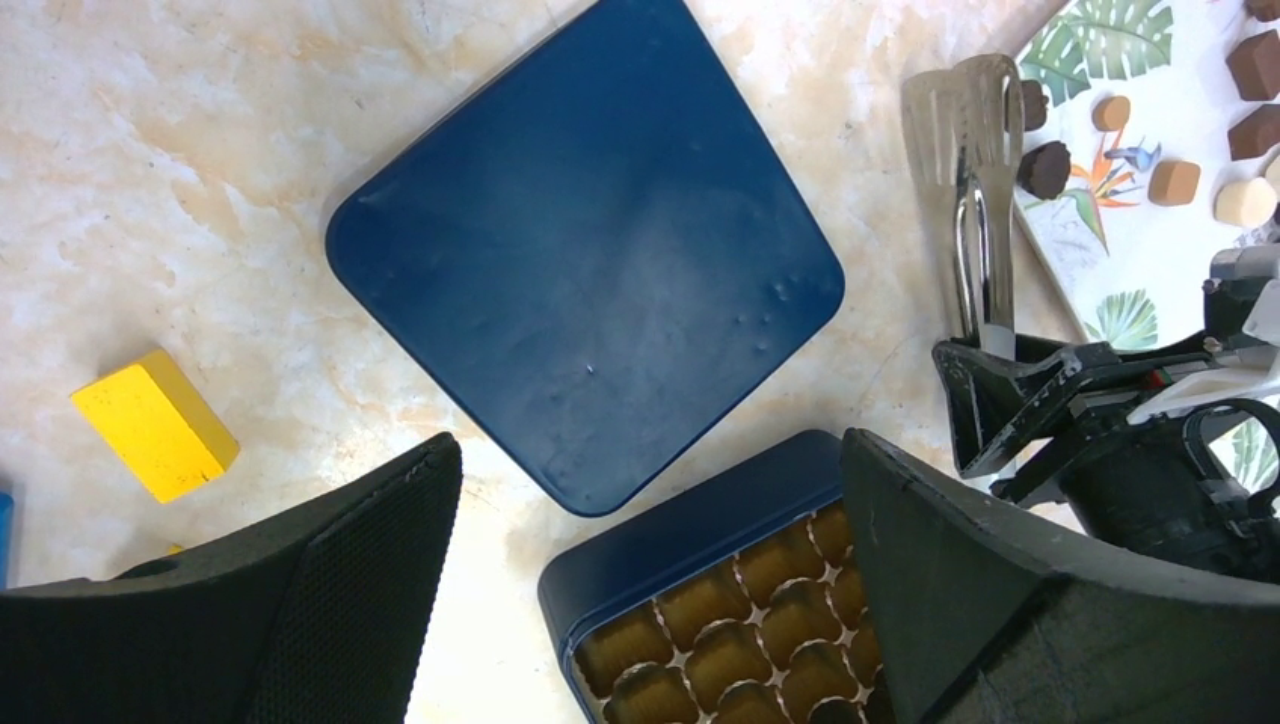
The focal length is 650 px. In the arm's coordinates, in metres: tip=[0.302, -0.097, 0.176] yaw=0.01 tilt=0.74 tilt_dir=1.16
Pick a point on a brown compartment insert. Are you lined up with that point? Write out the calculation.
Brown compartment insert: pixel (628, 641)
Going straight down, the gripper lands at: (527, 340)
Gap right in the picture ≈ 0.034 m
Gap up in the picture ≈ -0.134 m
Picture right, in the arm's axes = (cos(yaw), sin(yaw)) = (cos(0.01), sin(0.01)) = (1.000, 0.010)
Picture up, in the arm's axes = (-sin(yaw), cos(yaw)) = (-0.010, 1.000)
Move = gap right × picture right + gap up × picture up = 0.034 × (1.000, 0.010) + (-0.134) × (-0.010, 1.000) = (0.035, -0.134) m
New position = tip + move = (0.302, -0.097) + (0.035, -0.134) = (0.337, -0.231) m
Length of the move = √(0.035² + (-0.134)²) = 0.138 m
Lined up (within 0.02 m)? 0.138 ≥ 0.02, so no
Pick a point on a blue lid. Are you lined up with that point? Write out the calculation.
Blue lid: pixel (580, 249)
Going straight down, the gripper lands at: (527, 340)
Gap right in the picture ≈ 0.024 m
Gap up in the picture ≈ 0.039 m
Picture right, in the arm's axes = (cos(yaw), sin(yaw)) = (cos(0.01), sin(0.01)) = (1.000, 0.010)
Picture up, in the arm's axes = (-sin(yaw), cos(yaw)) = (-0.010, 1.000)
Move = gap right × picture right + gap up × picture up = 0.024 × (1.000, 0.010) + 0.039 × (-0.010, 1.000) = (0.024, 0.039) m
New position = tip + move = (0.302, -0.097) + (0.024, 0.039) = (0.326, -0.058) m
Length of the move = √(0.024² + 0.039²) = 0.046 m
Lined up (within 0.02 m)? 0.046 ≥ 0.02, so no
